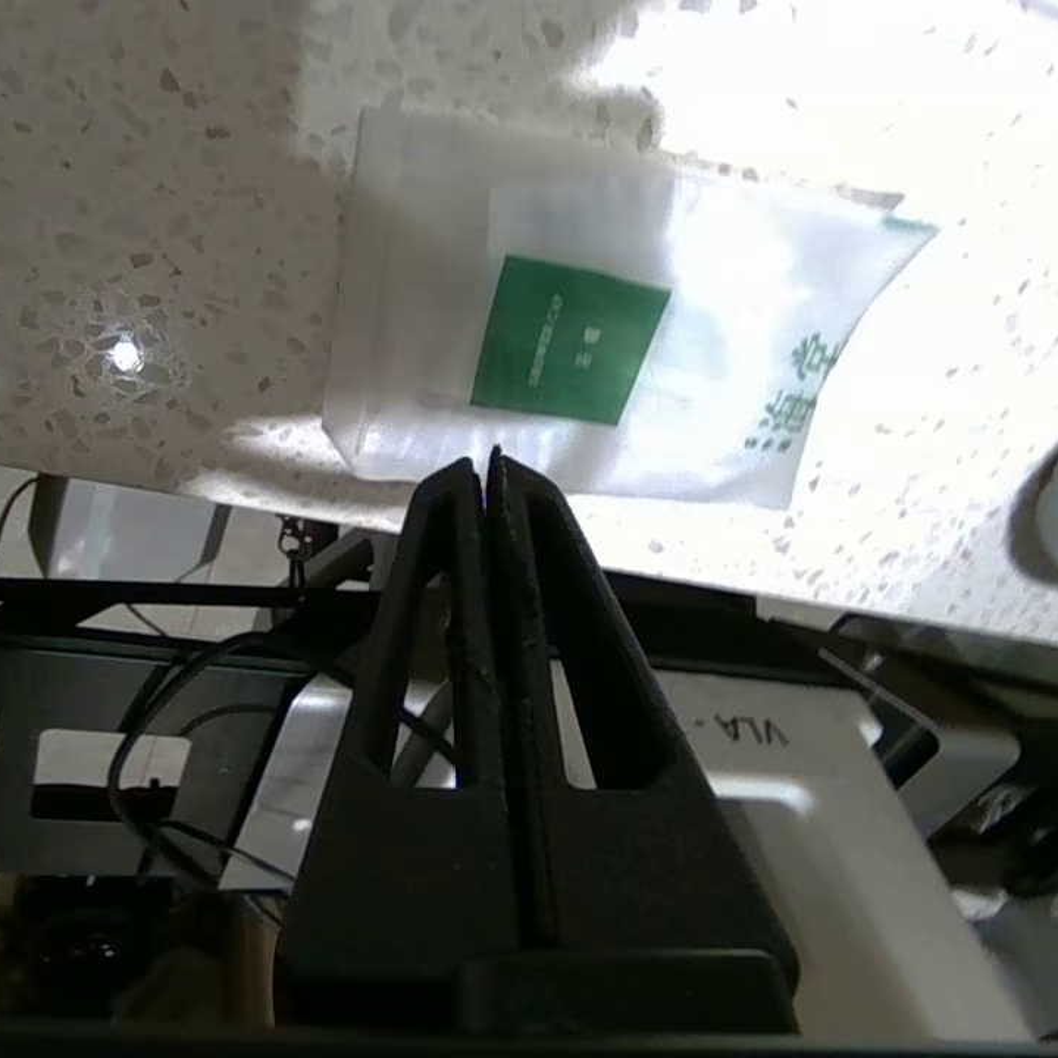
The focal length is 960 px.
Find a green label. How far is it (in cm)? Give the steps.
Location: (570, 328)
Edges: (487, 327), (640, 361)
Size in pixels = √((640 - 487)² + (361 - 327)²) = 157 px
Physical size ≈ 2.7 cm
Depth = focal length · physical size / size in pixels = 960 · 2.7 / 157 = 16.5 cm
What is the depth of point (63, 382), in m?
0.17
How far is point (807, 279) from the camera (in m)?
0.16
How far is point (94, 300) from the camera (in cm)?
15.7
